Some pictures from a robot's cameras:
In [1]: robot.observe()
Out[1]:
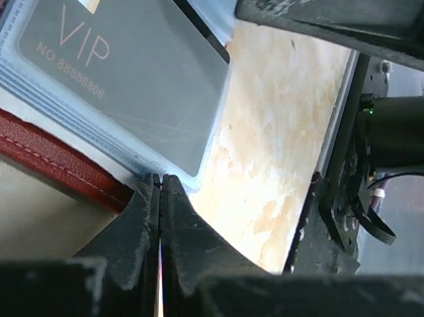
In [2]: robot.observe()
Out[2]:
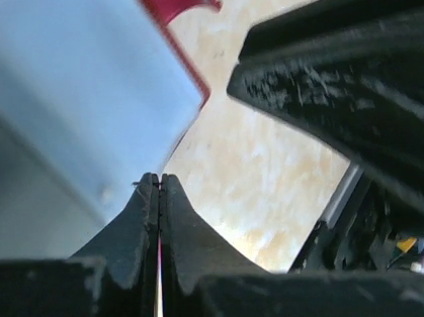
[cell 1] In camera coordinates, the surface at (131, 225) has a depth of 98 mm.
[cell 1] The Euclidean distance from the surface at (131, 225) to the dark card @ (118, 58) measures 54 mm.
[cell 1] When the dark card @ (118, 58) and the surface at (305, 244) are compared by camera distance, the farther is the surface at (305, 244).
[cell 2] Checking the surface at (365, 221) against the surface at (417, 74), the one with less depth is the surface at (417, 74).
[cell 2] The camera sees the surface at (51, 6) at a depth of 149 mm.
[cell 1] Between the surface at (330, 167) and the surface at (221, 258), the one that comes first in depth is the surface at (221, 258).
